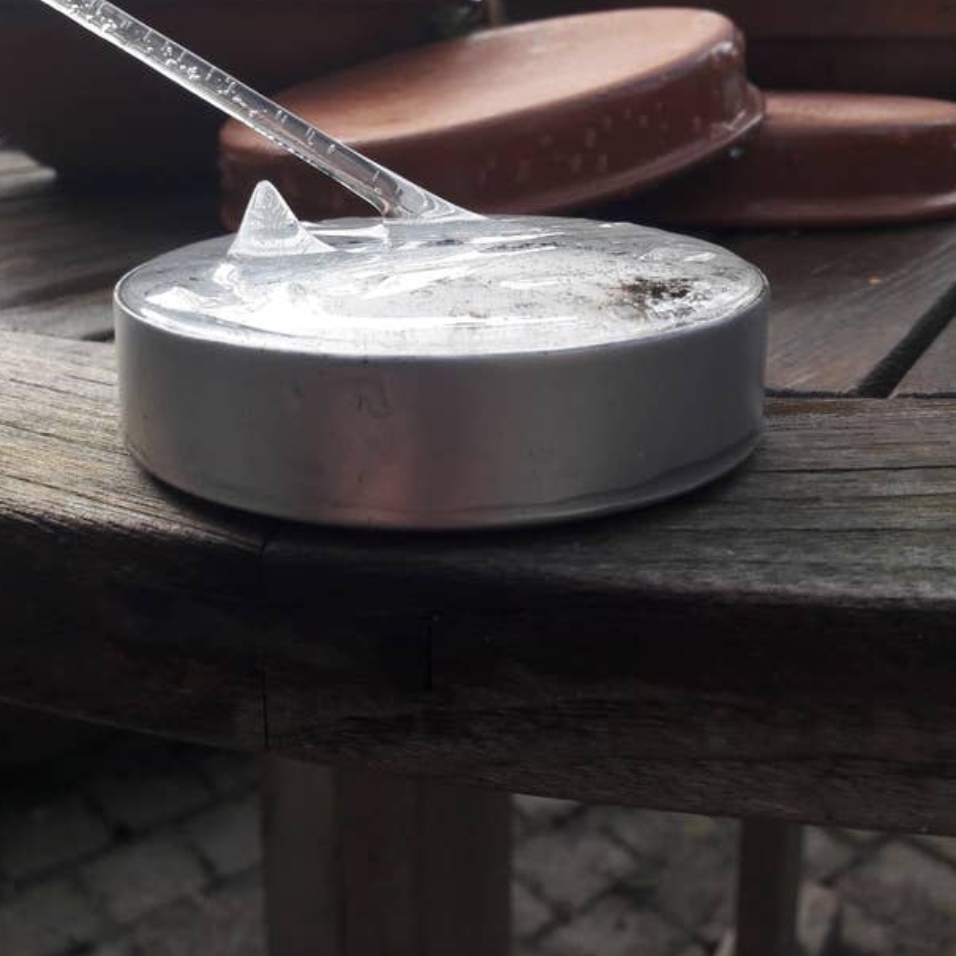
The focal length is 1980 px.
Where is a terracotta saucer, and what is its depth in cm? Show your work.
Pixel: (523, 114)
Edges: (220, 161), (746, 81)
Span in pixels = sqrt((746 - 220)^2 + (161 - 81)^2) = 532 px
Actual span ≈ 14.4 cm
Depth = focal length * actual span / span in pixels = 1980 * 14.4 / 532 = 53.6 cm
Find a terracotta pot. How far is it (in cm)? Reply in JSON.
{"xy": [116, 89], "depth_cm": 64.0}
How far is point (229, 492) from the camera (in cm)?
37.1
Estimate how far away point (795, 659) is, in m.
0.354
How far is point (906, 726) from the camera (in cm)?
35.3
